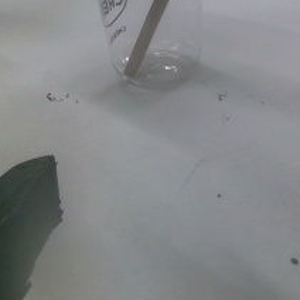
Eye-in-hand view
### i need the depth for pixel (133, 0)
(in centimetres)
20.2 centimetres

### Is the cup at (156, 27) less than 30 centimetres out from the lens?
yes

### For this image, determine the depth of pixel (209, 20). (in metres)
0.327 metres

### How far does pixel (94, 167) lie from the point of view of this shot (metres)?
0.188 metres

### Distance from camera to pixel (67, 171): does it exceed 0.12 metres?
yes

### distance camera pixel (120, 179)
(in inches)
7.1 inches

